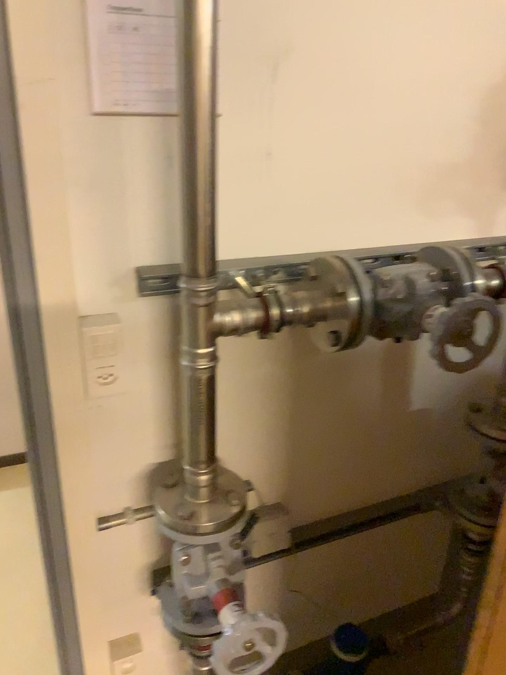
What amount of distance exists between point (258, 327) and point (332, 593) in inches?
40.2

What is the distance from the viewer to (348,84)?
102cm

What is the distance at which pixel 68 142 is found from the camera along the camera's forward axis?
0.87 m

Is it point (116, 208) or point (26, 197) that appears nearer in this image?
point (26, 197)

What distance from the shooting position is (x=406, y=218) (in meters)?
1.19

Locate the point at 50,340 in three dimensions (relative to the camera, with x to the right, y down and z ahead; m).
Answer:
(-0.34, 0.02, 0.94)

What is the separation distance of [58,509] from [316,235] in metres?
0.73

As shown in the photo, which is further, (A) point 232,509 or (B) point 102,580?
(B) point 102,580

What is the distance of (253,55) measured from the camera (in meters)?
0.93

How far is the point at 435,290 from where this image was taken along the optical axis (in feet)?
3.08

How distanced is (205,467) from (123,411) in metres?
0.23

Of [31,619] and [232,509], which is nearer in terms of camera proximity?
[232,509]

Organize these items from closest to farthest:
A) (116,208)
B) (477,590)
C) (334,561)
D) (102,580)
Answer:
(116,208), (102,580), (477,590), (334,561)

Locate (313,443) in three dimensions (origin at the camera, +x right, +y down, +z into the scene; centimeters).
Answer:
(14, 26, 132)

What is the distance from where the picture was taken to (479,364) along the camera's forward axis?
1.43 metres

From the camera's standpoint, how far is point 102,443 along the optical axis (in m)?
1.08

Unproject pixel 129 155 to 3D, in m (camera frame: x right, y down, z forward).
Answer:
(-0.20, -0.28, 0.92)

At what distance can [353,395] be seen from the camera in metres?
1.31

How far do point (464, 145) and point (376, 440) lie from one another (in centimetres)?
71

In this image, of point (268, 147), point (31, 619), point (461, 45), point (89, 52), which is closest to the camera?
point (89, 52)

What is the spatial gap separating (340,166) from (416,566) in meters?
1.25

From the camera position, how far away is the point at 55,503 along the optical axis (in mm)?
1065

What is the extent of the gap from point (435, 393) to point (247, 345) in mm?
575
